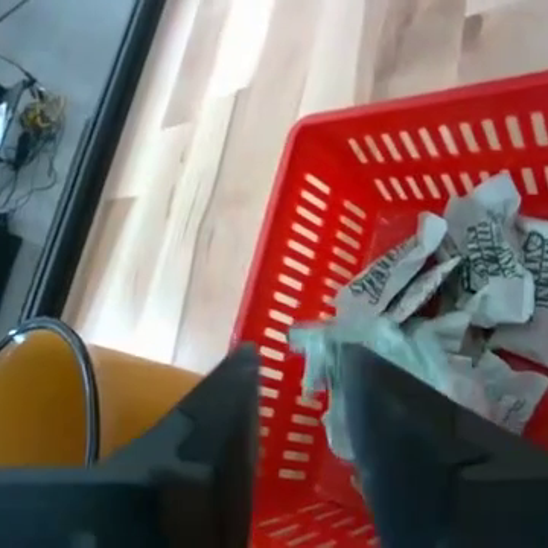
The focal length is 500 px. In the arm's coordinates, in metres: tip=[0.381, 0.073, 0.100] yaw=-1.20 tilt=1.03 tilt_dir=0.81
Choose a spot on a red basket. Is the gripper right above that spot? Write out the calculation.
Red basket: at (481, 289)
Going straight down, the gripper lands at: (439, 440)
Error right in the image: about 0.030 m
Error up in the image: about 0.039 m
Image right, in the arm's axes = (cos(yaw), sin(yaw)) = (cos(-1.20), sin(-1.20)) = (0.362, -0.932)
Image up, in the arm's axes = (-sin(yaw), cos(yaw)) = (0.932, 0.362)
Move = error right * image right + error up * image up = 0.030 * (0.362, -0.932) + 0.039 * (0.932, 0.362) = (0.047, -0.014) m
New position = tip + move = (0.381, 0.073) + (0.047, -0.014) = (0.428, 0.059) m
Length of the move = sqrt(0.047^2 + (-0.014)^2) = 0.049 m
Lined up (within 0.02 m)? 0.049 >= 0.02, so no
